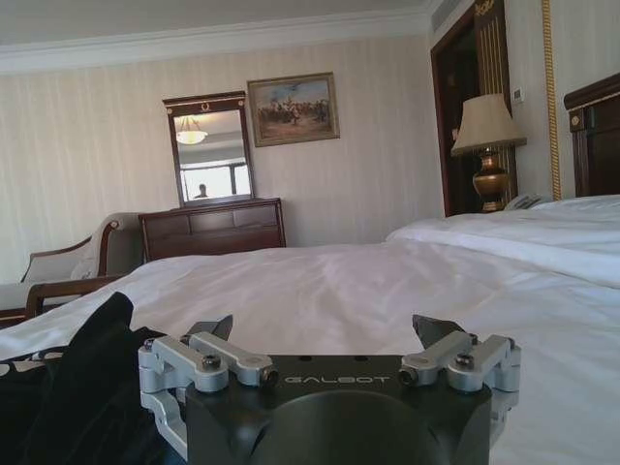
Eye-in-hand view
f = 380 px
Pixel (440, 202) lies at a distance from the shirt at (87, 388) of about 3.66 meters.
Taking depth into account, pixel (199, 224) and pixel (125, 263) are 0.69 meters apart.
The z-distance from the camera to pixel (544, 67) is 2.08 meters.
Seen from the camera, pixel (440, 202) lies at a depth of 3.63 meters.
